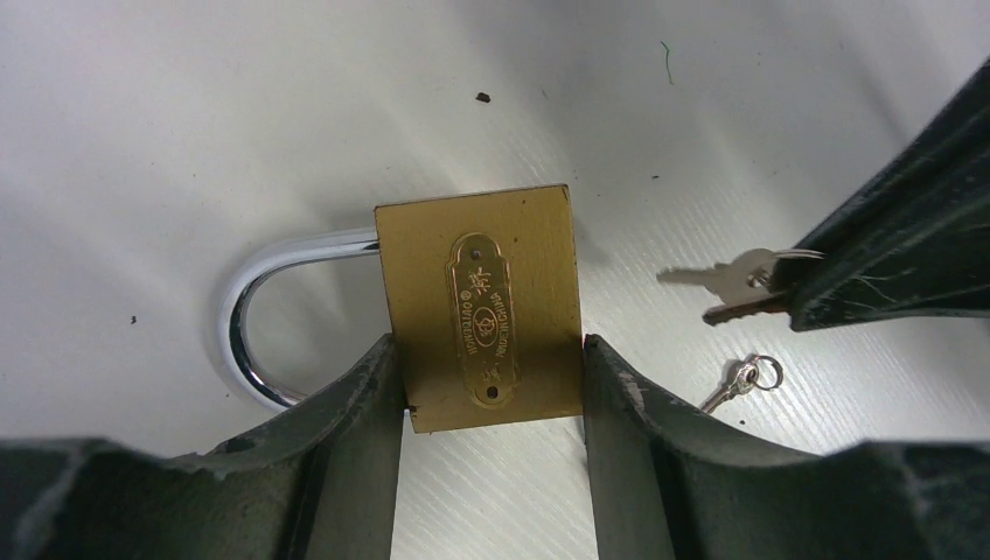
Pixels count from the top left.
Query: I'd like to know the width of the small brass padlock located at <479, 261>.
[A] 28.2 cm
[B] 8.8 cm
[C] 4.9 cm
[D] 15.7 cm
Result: [C]
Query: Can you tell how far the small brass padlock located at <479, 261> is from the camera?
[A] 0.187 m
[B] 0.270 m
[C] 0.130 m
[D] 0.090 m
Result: [C]
